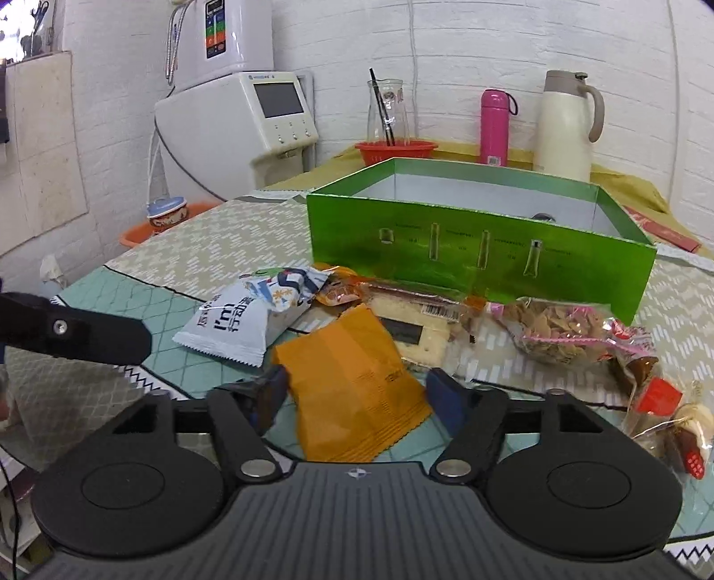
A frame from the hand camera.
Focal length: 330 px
teleop here, will the flat orange foil snack packet @ 357,379 fit between the pads at 20 mm open? (Y/N)
Answer: N
the flat orange foil snack packet @ 357,379 vs the green cardboard box @ 482,249, which is further away
Answer: green cardboard box
